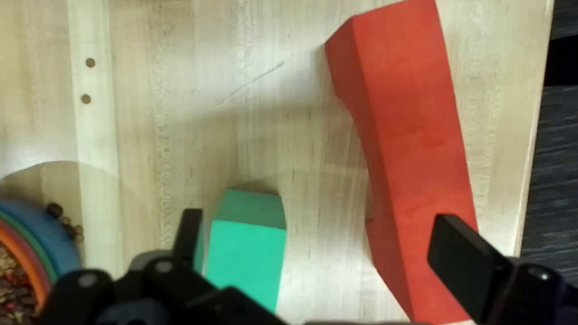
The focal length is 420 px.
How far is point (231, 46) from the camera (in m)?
0.253
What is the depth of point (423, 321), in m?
0.199
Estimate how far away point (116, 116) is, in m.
0.266
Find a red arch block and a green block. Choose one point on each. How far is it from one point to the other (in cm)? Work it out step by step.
Red arch block: at (385, 48), depth: about 17.8 cm
Green block: at (244, 261), depth: about 19.9 cm
Gap across the image: about 11.2 cm
Depth gap = 19.9 - 17.8 = 2.1 cm
Total distance = sqrt(gap across the image^2 + depth gap^2) = sqrt(11.2^2 + 2.1^2) = 11.4 cm
